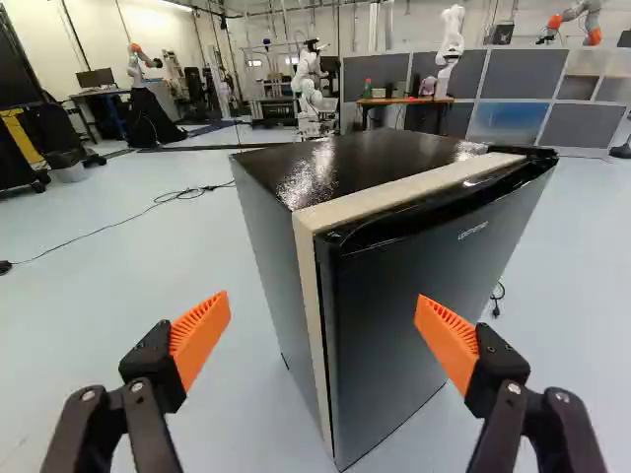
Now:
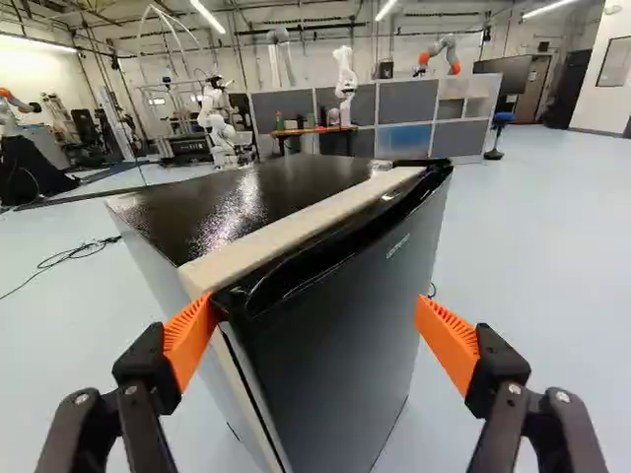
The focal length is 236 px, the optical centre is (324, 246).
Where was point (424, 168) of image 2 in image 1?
[522, 158]
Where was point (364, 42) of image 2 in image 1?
[481, 1]
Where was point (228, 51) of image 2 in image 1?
[327, 10]
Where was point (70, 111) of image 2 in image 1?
[183, 68]
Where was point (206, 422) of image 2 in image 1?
[264, 348]
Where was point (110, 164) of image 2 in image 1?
[211, 120]
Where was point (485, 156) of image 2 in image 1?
[612, 151]
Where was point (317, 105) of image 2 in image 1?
[412, 73]
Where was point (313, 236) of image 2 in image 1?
[396, 205]
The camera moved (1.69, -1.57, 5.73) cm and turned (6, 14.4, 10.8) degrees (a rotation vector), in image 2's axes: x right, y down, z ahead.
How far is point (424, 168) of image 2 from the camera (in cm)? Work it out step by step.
Match in image 1: (522, 158)
Lens distortion: small
Corrected for the turn = (522, 158) rotated by (-6, -14.4, -10.8) degrees = (419, 171)
Shift in x = 419 − 424 = -5 px, too small to triangulate
Depth by eye ≈ 43.1 cm
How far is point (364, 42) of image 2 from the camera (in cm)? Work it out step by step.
Match in image 1: (481, 1)
Lens distortion: too large to triangulate
Depth by eye ≈ 700.5 cm
